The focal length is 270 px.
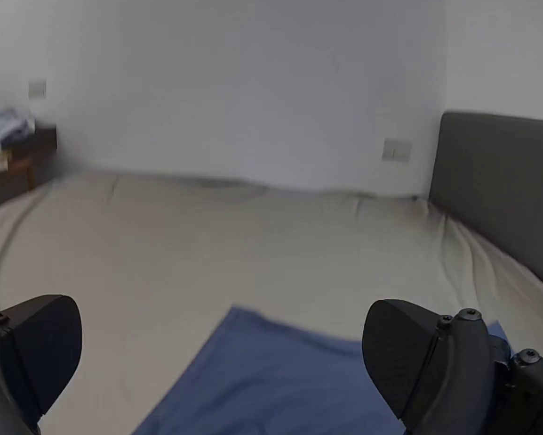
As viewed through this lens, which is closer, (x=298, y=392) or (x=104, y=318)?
(x=298, y=392)

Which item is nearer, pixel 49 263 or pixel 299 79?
pixel 49 263

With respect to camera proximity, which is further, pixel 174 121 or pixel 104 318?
pixel 174 121

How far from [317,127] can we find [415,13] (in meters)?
0.884

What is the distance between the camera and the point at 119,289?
516 mm

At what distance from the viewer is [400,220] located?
3.617 feet

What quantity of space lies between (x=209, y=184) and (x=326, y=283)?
0.829 meters

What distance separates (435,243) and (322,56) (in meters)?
0.983

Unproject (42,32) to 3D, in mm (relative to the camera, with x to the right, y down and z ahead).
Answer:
(-1406, -1109, 948)

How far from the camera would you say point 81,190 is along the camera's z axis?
987 millimetres

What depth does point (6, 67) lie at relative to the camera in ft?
3.263

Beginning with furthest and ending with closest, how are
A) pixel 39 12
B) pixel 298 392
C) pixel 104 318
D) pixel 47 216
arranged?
pixel 39 12, pixel 47 216, pixel 104 318, pixel 298 392

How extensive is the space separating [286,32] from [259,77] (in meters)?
0.270

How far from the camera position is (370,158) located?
1.351m

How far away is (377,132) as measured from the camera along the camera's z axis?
1299mm

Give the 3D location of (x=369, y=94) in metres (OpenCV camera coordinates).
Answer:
(0.523, -0.596, 1.225)

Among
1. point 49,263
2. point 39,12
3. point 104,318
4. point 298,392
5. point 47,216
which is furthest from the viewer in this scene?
point 39,12

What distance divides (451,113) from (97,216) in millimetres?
1663

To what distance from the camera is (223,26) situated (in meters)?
1.064

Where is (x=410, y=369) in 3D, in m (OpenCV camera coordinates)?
(0.043, 0.047, 0.068)

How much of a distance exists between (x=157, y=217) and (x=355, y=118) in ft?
3.425

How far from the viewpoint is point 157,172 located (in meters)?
1.344

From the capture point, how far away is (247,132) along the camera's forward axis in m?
1.281
